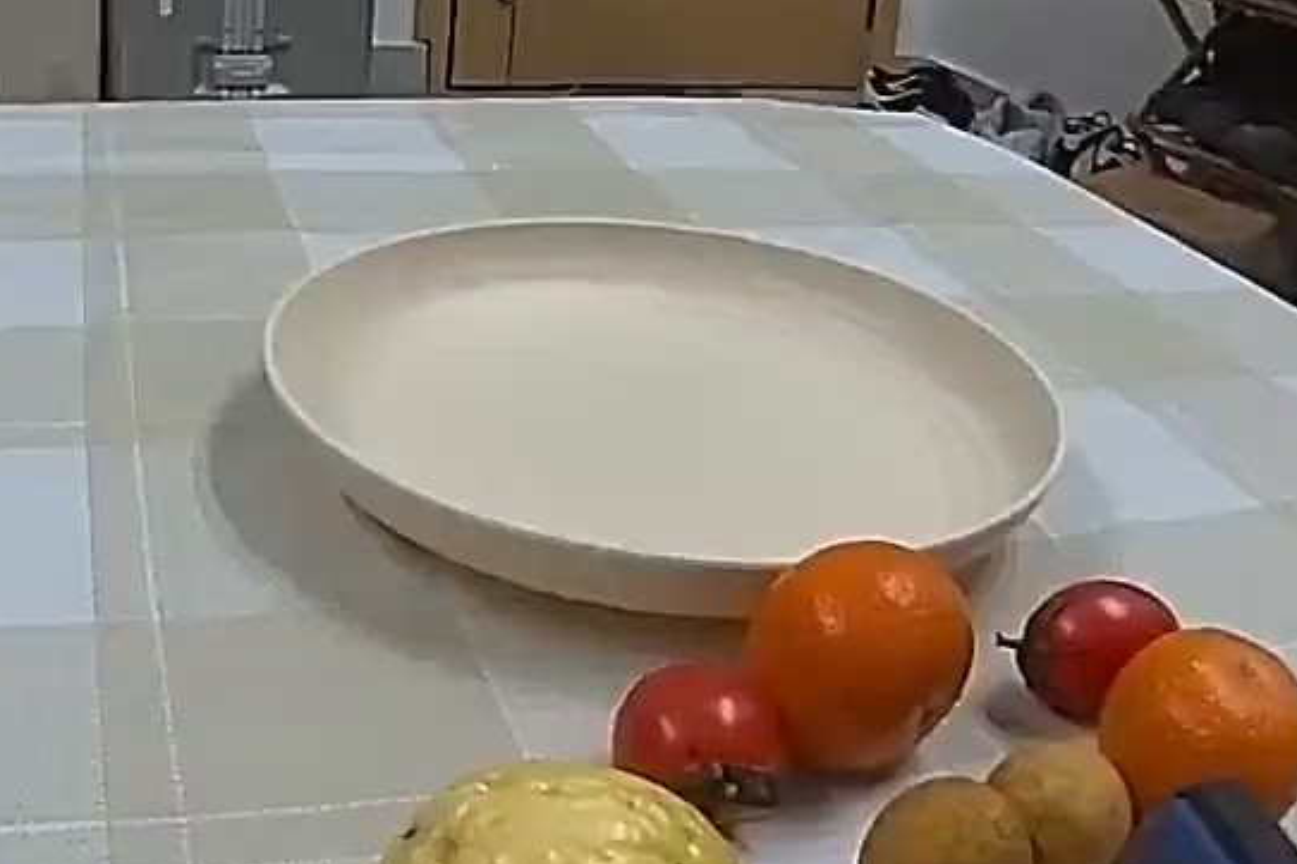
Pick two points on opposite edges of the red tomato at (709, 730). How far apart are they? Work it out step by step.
True span ≈ 3.6 cm
Endpoints: (630, 689), (782, 769)
Span in pixels = √((782 − 630)² + (769 − 689)²) = 172 px
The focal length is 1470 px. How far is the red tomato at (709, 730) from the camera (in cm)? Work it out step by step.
Depth = focal length × true span / span in pixels = 1470 × 3.6 / 172 = 30.8 cm
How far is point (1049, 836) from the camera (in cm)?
27.3
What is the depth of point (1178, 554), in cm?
41.1
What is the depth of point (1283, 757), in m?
0.28
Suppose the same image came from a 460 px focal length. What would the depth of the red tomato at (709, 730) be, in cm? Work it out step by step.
Depth = focal length × true span / span in pixels = 460 × 3.6 / 172 = 9.6 cm
